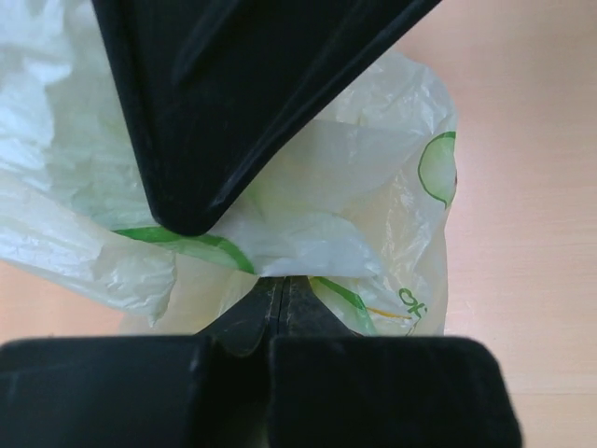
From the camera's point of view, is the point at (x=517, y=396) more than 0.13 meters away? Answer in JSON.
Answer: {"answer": true}
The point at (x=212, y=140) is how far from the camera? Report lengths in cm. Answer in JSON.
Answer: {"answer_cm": 7.9}
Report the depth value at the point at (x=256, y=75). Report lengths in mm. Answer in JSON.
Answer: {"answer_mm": 74}
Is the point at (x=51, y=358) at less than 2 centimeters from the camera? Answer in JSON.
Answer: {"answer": false}
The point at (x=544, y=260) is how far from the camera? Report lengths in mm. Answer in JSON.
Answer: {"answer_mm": 252}
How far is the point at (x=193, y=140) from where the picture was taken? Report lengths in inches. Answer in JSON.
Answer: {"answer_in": 3.0}
